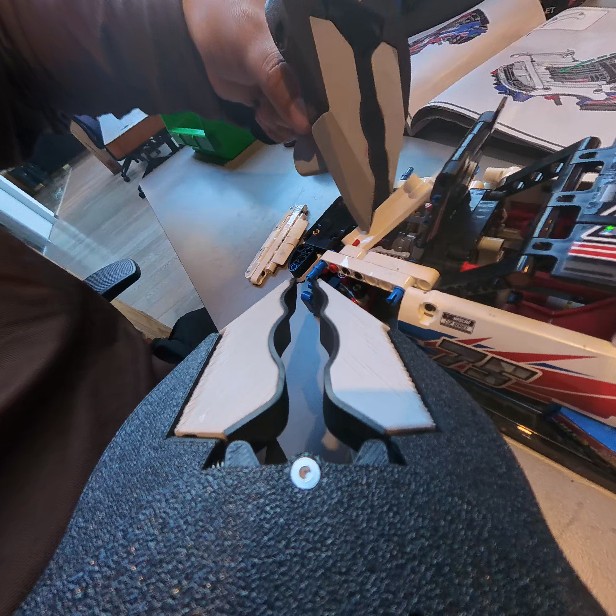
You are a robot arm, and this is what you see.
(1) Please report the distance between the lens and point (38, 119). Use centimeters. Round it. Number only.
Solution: 24
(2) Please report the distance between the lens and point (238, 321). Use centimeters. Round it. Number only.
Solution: 10
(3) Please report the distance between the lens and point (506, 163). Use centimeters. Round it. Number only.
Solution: 20
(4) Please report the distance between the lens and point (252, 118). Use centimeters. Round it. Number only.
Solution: 21
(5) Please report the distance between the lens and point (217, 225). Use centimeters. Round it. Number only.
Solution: 33
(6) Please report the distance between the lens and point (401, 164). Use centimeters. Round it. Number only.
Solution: 25
